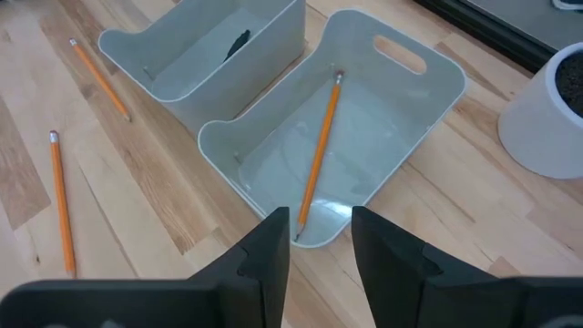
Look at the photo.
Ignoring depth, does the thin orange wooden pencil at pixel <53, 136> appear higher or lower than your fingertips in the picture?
higher
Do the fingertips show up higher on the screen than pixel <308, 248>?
yes
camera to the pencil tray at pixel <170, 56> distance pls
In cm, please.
approx. 37 cm
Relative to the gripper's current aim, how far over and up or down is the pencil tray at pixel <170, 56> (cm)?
left: 16 cm; up: 6 cm
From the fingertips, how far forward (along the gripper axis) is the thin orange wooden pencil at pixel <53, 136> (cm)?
approx. 25 cm
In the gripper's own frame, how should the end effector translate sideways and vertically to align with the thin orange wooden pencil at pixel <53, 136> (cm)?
left: 30 cm; down: 3 cm
